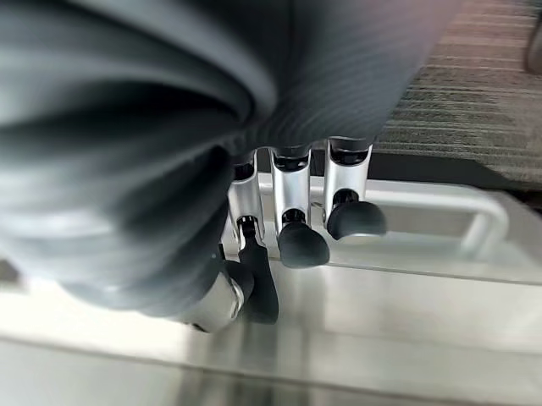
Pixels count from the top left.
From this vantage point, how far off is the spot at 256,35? 5.6 cm
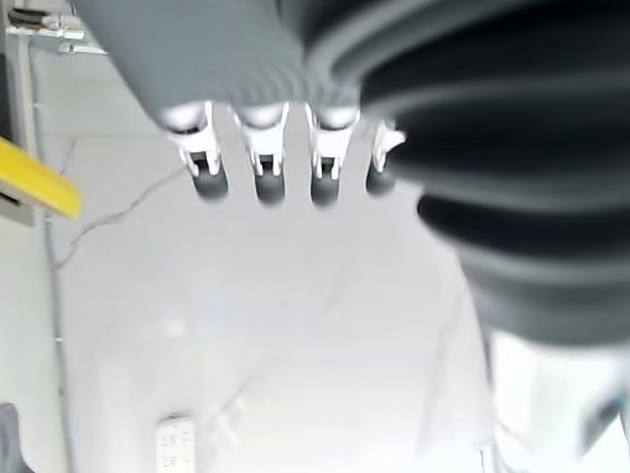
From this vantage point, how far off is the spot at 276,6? 6.1 cm
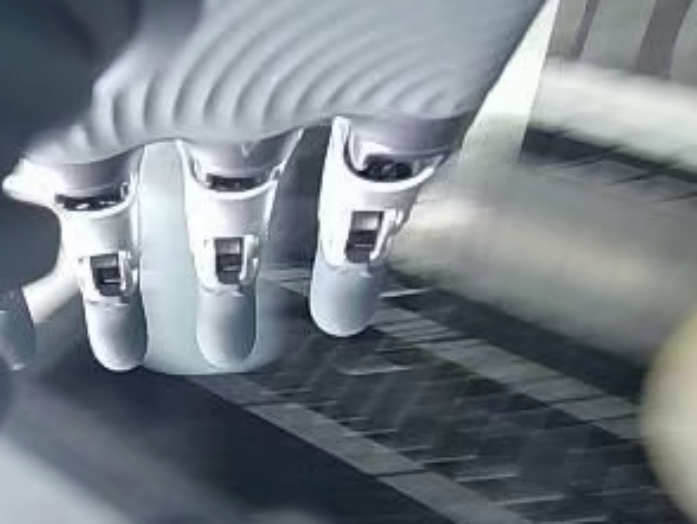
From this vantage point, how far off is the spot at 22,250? 6.6 cm
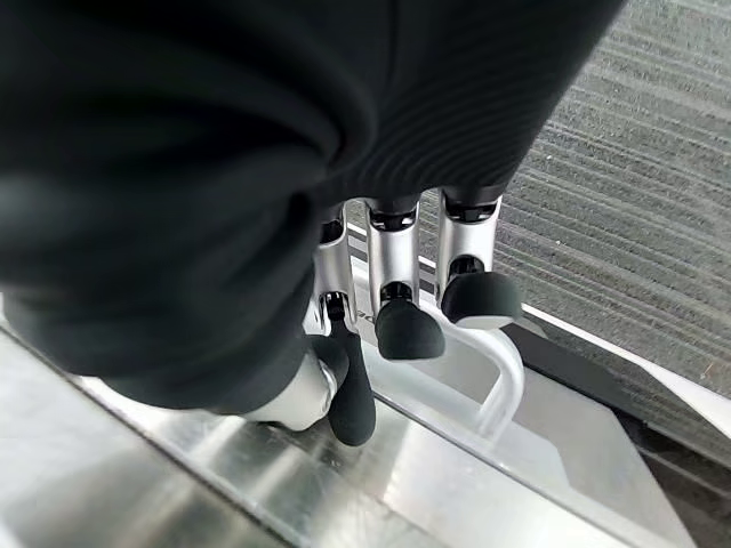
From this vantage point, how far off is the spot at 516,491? 13.2 cm
